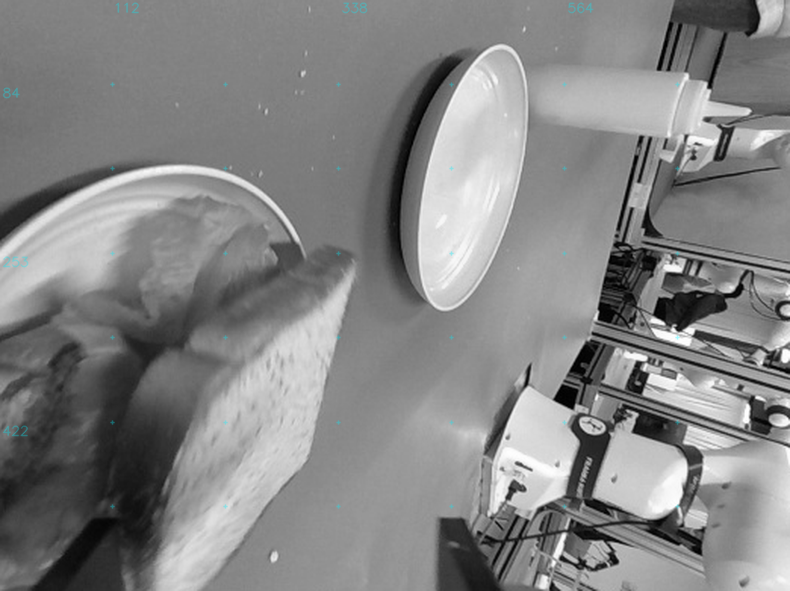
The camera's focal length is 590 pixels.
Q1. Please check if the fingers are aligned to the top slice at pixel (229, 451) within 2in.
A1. yes

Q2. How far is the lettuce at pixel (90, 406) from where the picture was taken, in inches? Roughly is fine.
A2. 7

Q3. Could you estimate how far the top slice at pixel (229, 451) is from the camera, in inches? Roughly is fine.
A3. 8

